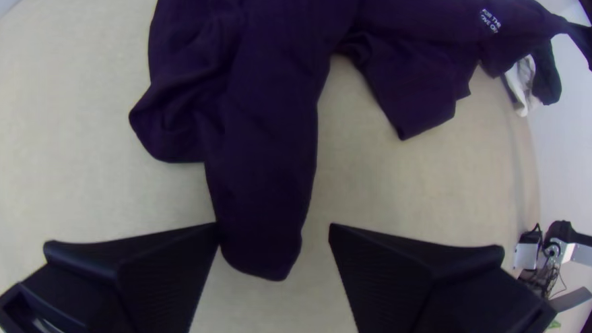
which is deeper the t-shirt at [262, 185] or the point at [232, 285]
the point at [232, 285]
Give me the depth of the point at [171, 170].
approx. 14.3 centimetres
the point at [332, 166] or the point at [258, 176] nearer to camera
the point at [258, 176]
Please verify whether the lens is less than 30 centimetres from the point at [182, 164]. Return a boolean.
true
From the camera, how far is the point at [112, 130]?
approx. 13.2 centimetres
The point at [280, 192] — depth?
approx. 11.8 centimetres
From the point at [332, 166], how far is the t-shirt at [262, 185]?
approx. 7.8 centimetres
What's the distance between the point at [171, 170] and the point at [258, 176]?
approx. 7.2 centimetres
